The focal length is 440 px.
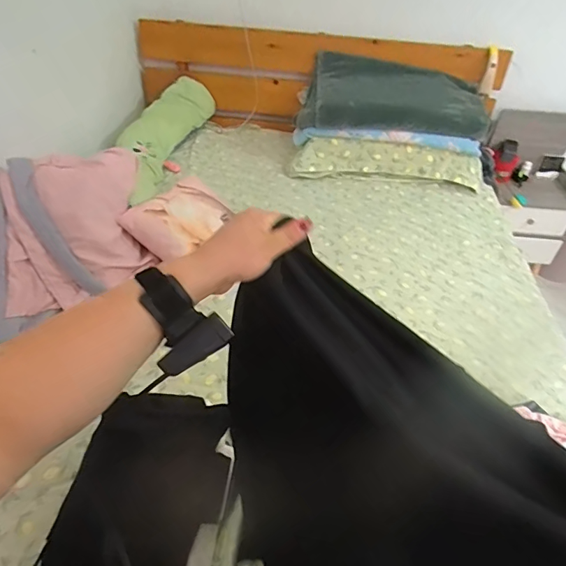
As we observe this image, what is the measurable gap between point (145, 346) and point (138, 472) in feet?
1.21

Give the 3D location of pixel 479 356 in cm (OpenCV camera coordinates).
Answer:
(46.3, 17.2, 104.0)

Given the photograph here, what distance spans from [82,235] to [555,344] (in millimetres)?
1200

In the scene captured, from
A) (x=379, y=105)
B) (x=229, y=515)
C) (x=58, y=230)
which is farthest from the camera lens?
(x=379, y=105)

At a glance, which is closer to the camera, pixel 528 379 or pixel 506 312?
pixel 528 379

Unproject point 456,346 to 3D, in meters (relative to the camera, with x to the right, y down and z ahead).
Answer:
(0.418, 0.152, 1.064)

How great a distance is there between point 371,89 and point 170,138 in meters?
0.77

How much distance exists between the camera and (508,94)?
6.811 ft

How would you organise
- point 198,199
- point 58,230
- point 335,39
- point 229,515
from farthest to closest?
1. point 335,39
2. point 198,199
3. point 58,230
4. point 229,515

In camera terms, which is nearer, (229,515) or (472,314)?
(229,515)

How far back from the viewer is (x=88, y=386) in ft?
1.17

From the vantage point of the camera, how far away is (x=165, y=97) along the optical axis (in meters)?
1.74

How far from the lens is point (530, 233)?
1.81 metres

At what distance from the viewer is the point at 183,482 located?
25.93 inches

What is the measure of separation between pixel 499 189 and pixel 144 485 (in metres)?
1.69

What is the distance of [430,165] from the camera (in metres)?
1.58

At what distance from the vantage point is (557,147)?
1.86 meters

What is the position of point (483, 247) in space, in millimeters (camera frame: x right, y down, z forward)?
(625, -112, 1374)

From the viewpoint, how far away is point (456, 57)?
5.479 ft

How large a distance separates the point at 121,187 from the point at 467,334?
940 mm

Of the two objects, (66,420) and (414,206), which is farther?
(414,206)

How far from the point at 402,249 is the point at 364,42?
36.20 inches

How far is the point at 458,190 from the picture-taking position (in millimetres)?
1612
